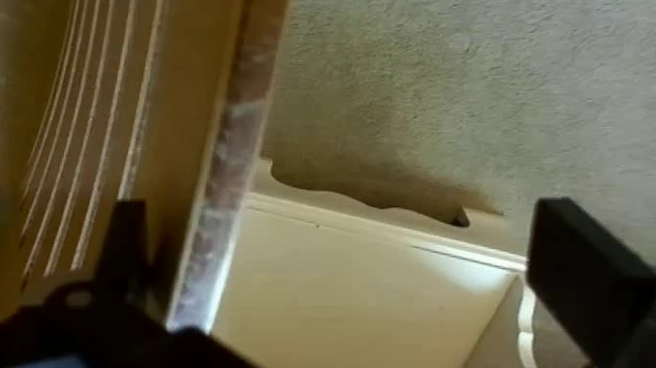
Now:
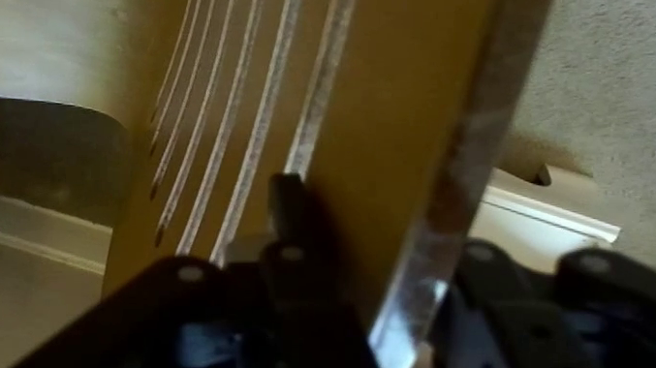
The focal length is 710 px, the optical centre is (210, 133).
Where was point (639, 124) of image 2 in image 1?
[538, 163]
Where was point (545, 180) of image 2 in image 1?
[463, 222]
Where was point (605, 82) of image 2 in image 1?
[506, 128]
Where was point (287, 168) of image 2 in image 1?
moved
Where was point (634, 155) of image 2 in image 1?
[536, 192]
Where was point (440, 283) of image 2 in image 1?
on the gripper
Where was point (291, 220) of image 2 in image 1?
on the gripper
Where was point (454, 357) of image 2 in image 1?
on the gripper
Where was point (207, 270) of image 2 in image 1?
on the gripper
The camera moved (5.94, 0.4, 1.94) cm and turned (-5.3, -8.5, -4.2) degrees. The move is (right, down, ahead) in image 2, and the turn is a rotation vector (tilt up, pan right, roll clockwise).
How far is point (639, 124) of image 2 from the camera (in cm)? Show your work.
Same point in image 1: (538, 163)
Lens distortion: small
Corrected for the turn = (538, 163) rotated by (5.3, 8.5, 4.2) degrees = (675, 127)
Parallax in x = 675 - 639 = 36 px
Pixels from centre = 675 - 210 = 465 px
Depth = (focal length · move right - pixels from centre · move ahead) / parallax = (710 · 5.94 - 465 · 1.94) / 36 = (4217.4 - 902.1) / 36 = 3315.3 / 36 = 92.1 cm
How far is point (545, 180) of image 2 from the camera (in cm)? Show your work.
Same point in image 1: (463, 222)
Lens distortion: small
Corrected for the turn = (463, 222) rotated by (5.3, 8.5, 4.2) degrees = (581, 183)
Parallax in x = 581 - 545 = 36 px
Pixels from centre = 581 - 210 = 371 px
Depth = (focal length · move right - pixels from centre · move ahead) / parallax = (710 · 5.94 - 371 · 1.94) / 36 = (4217.4 - 719.74) / 36 = 3497.66 / 36 = 97.2 cm
